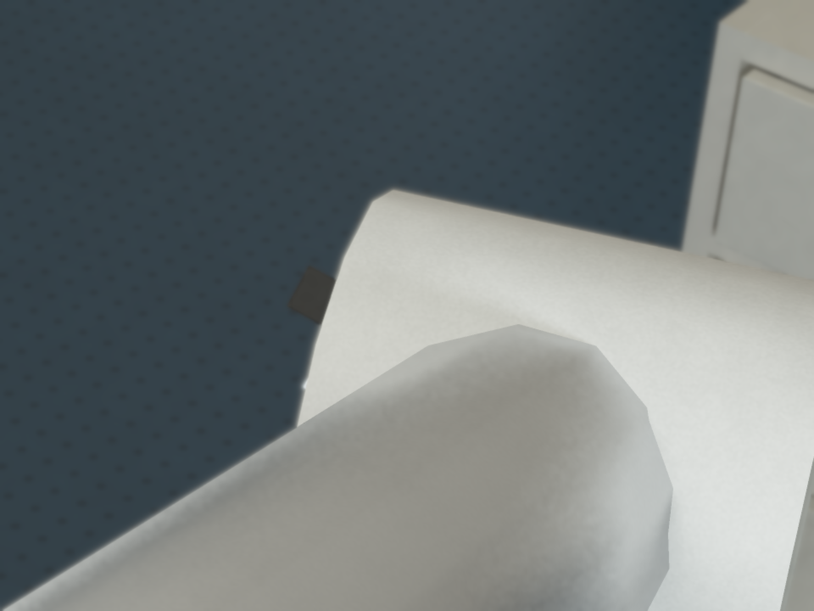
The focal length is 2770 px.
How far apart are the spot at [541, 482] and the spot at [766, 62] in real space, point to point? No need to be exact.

1.12 metres.

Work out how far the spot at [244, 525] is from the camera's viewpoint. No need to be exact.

0.36 metres.

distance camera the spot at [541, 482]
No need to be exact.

0.41 metres.

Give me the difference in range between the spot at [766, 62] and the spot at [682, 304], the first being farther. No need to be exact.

1.05 metres.

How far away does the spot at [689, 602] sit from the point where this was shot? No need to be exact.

0.45 metres.

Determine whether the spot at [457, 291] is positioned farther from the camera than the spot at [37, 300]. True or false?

False.

